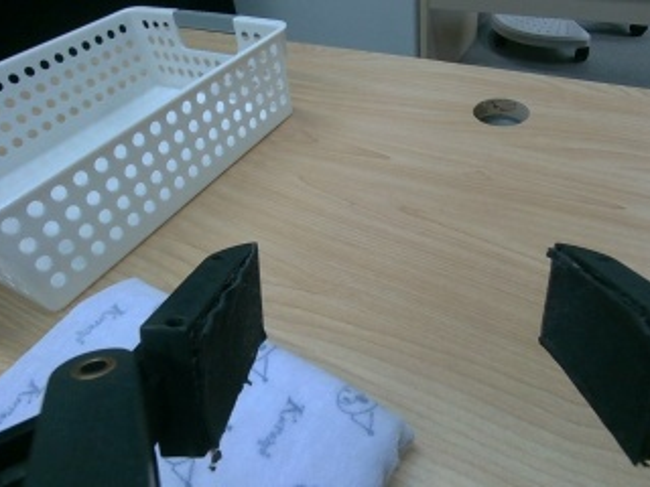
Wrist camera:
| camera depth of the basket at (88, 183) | 27.8 centimeters |
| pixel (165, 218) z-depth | 33.7 centimeters |
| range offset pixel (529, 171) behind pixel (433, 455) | 12.8 centimeters |
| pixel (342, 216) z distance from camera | 31.9 centimeters |
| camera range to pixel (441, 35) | 149.8 centimeters |
